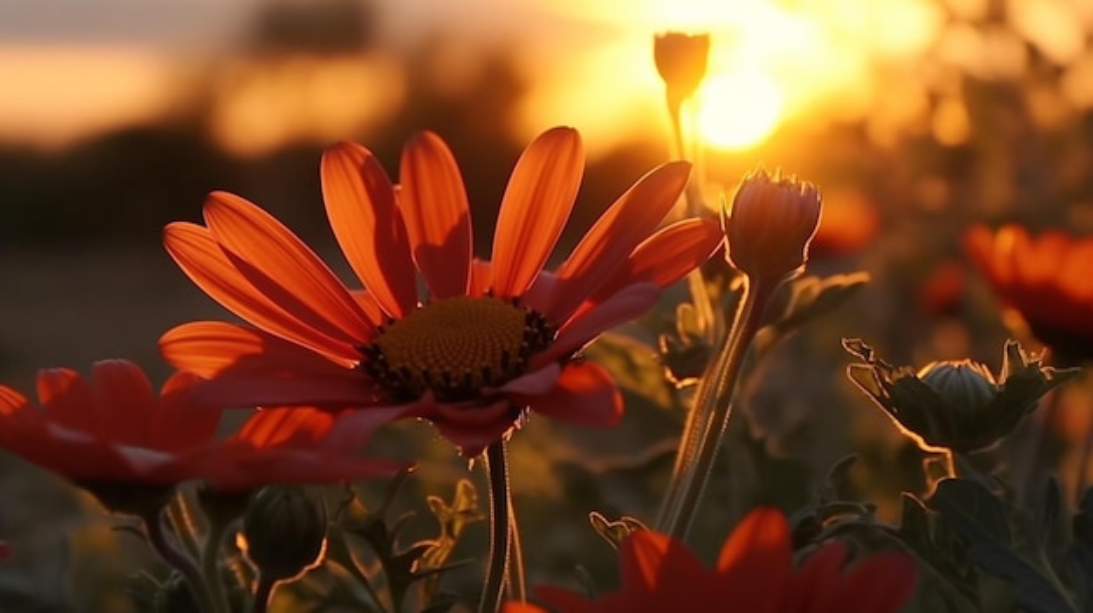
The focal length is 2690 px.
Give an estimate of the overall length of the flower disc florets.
0.9 inches.
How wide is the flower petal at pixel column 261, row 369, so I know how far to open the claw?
0.3 inches.
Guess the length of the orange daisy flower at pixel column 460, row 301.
2.6 inches.
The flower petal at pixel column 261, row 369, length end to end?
1.0 inches.
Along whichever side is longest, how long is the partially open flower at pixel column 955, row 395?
1.0 inches.
